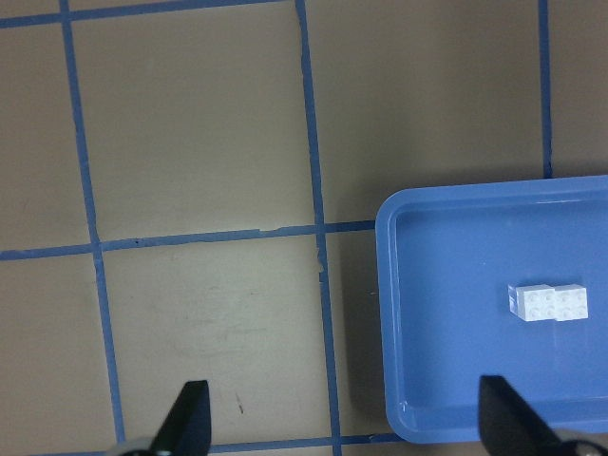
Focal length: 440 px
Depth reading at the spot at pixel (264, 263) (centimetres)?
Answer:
Approximately 47.5 centimeters
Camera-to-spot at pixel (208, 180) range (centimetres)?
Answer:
Approximately 46.8 centimeters
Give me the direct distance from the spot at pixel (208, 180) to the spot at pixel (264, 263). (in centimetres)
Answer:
Approximately 10.6 centimeters
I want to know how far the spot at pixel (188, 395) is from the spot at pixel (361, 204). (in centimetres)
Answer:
Approximately 35.6 centimeters
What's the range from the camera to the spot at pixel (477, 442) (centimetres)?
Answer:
Approximately 49.1 centimeters
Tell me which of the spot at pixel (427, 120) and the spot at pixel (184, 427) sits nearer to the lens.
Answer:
The spot at pixel (184, 427)
